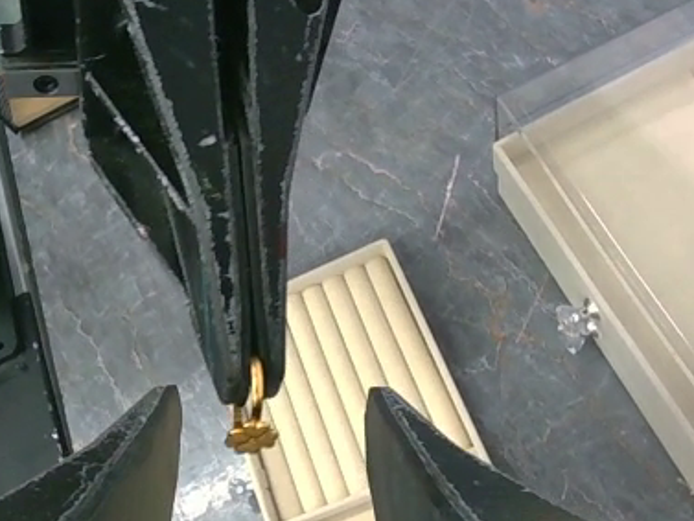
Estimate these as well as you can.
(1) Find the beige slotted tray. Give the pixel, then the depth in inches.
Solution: 381,345, 18.0 inches
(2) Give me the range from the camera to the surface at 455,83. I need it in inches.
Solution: 21.5
